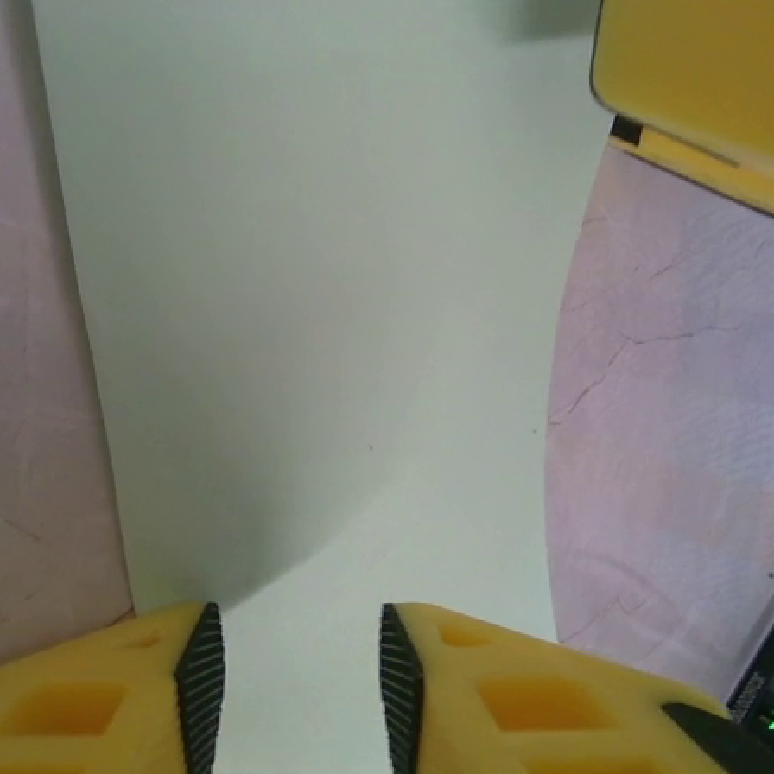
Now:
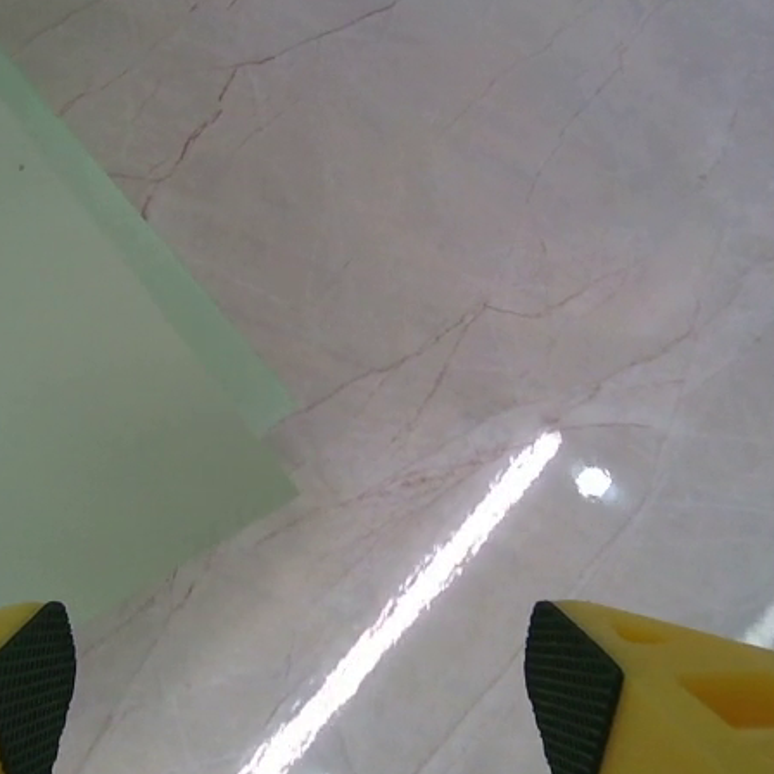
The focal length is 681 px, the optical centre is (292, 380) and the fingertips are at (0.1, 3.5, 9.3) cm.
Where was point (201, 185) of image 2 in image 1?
[569, 441]
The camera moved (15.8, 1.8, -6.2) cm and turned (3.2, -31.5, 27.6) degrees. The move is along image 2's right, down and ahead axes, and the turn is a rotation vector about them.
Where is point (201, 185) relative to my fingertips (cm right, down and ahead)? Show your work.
Same point in image 1: (569, 441)
Lens distortion: small
With the camera's turn undone = (569, 441) rotated by (-3.2, 31.5, -27.6) degrees = (1204, 187)
Parallax in x = 1204 - 201 = 1003 px
Pixels from centre = 1204 - 292 = 912 px
Depth = (focal length * move right - pixels from centre * move ahead) / parallax = (681 * 15.8 - 912 * (-6.2)) / 1003 = (10759.8 - (-5654.4)) / 1003 = 16414.2 / 1003 = 16.4 cm
Right of the camera = (x - centre x) * depth / focal length = (201 - 292) * 16.4 / 681 = -2.2 cm
Down from the camera = (y - centre y) * depth / focal length = (185 - 380) * 16.4 / 681 = -4.7 cm
Offset = (right, down, depth) - fingertips = (-2.2, -4.7, 16.4) - (0.1, 3.5, 9.3) = (-2.3, -8.2, 7.1) cm
Would closing now pinch that exact spot? no
